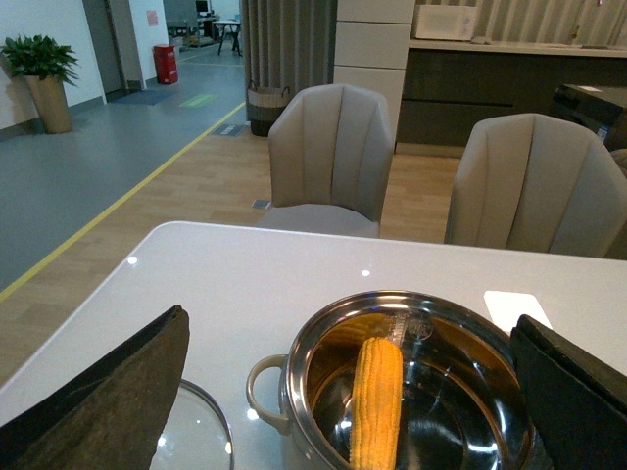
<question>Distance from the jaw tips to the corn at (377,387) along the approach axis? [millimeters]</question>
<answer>about 176 mm</answer>
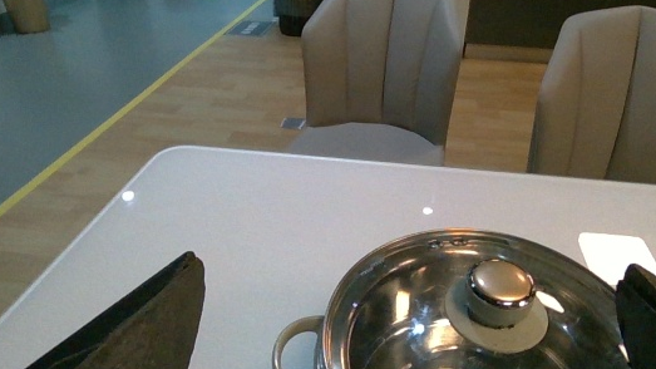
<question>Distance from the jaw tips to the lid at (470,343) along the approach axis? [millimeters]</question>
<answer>about 151 mm</answer>
